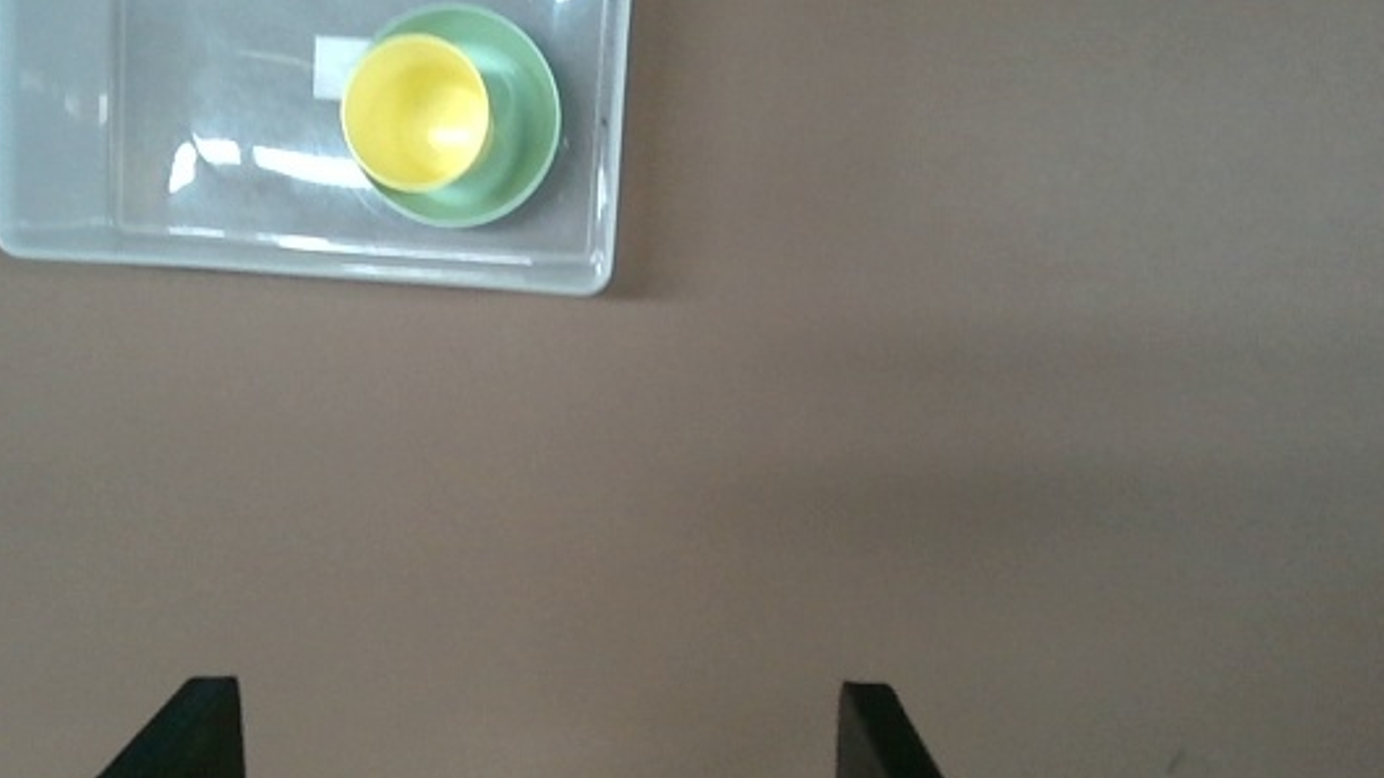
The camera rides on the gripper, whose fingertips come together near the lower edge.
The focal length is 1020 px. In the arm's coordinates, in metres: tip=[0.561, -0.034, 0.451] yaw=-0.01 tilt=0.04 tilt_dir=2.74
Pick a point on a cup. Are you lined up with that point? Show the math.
Cup: pixel (416, 110)
Spot straight below the gripper: (614, 408)
Gap right in the picture ≈ -0.095 m
Gap up in the picture ≈ 0.165 m
Picture right, in the arm's axes = (cos(yaw), sin(yaw)) = (cos(-0.01), sin(-0.01)) = (1.000, -0.010)
Picture up, in the arm's axes = (-sin(yaw), cos(yaw)) = (0.010, 1.000)
Move = gap right * picture right + gap up * picture up = -0.095 * (1.000, -0.010) + 0.165 * (0.010, 1.000) = (-0.093, 0.166) m
Target = tip + move = (0.561, -0.034) + (-0.093, 0.166) = (0.468, 0.132) m
Distance to move = sqrt((-0.093)^2 + 0.166^2) = 0.190 m
Lined up (within 0.02 m)? 0.190 >= 0.02, so no
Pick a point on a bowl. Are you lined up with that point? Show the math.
Bowl: pixel (515, 142)
Spot straight below the gripper: (614, 408)
Gap right in the picture ≈ -0.048 m
Gap up in the picture ≈ 0.152 m
Picture right, in the arm's axes = (cos(yaw), sin(yaw)) = (cos(-0.01), sin(-0.01)) = (1.000, -0.010)
Picture up, in the arm's axes = (-sin(yaw), cos(yaw)) = (0.010, 1.000)
Move = gap right * picture right + gap up * picture up = -0.048 * (1.000, -0.010) + 0.152 * (0.010, 1.000) = (-0.046, 0.152) m
Target = tip + move = (0.561, -0.034) + (-0.046, 0.152) = (0.515, 0.118) m
Distance to move = sqrt((-0.046)^2 + 0.152^2) = 0.159 m
Lined up (within 0.02 m)? 0.159 >= 0.02, so no
